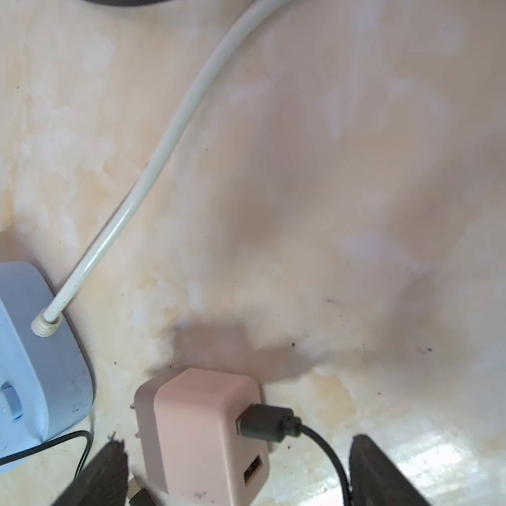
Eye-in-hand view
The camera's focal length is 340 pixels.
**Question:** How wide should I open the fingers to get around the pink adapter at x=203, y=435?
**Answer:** 2.2 inches

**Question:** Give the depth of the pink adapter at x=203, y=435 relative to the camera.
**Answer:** 4.8 inches

